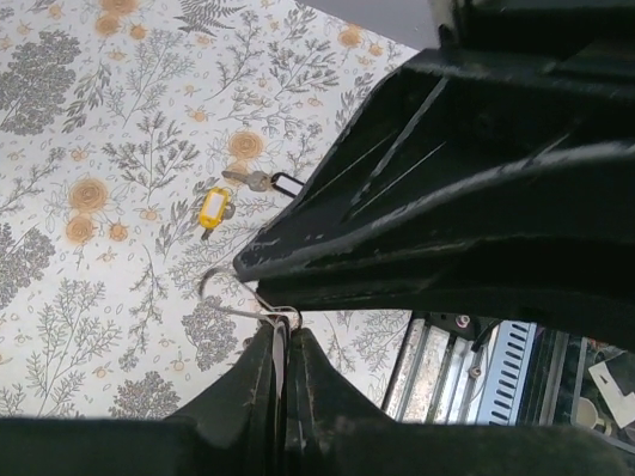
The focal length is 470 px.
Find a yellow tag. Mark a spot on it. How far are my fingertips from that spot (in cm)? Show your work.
Where the fingertips would meet: pixel (279, 337), depth ≈ 14.9 cm
Yellow tag: pixel (214, 203), depth ≈ 50.3 cm
Forward = object depth - fingertip depth = 50.3 - 14.9 = 35.4 cm
Right of the fingertips ≈ -7.9 cm
Down from the fingertips ≈ -10.0 cm
Straight-line distance = √(forward² + right² + down²) = √(35.4² + (-7.9)² + (-10.0)²) = 37.6 cm
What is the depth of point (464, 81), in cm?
11.1
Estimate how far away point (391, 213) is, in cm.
11.0
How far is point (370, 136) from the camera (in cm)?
13.9
